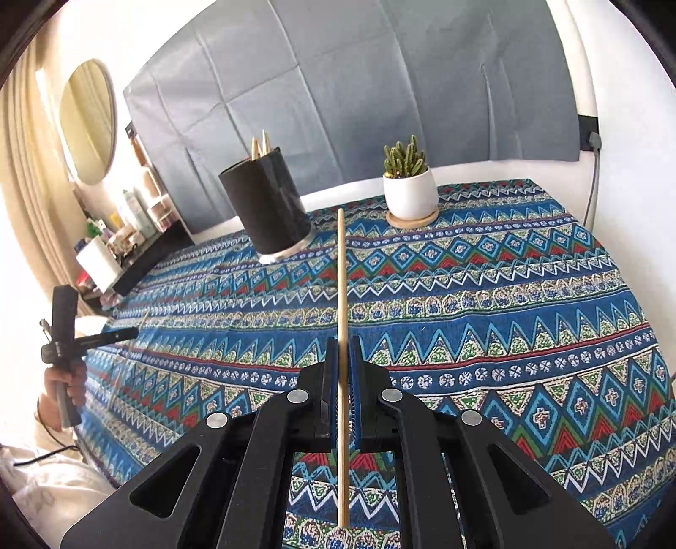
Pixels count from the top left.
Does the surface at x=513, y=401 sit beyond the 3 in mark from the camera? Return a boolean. True
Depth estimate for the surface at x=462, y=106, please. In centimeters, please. About 39.2 cm
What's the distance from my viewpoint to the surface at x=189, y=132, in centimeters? About 54.8 cm
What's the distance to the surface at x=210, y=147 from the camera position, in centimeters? About 57.3 cm
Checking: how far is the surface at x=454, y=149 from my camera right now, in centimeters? About 46.1 cm
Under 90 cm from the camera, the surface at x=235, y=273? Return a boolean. True
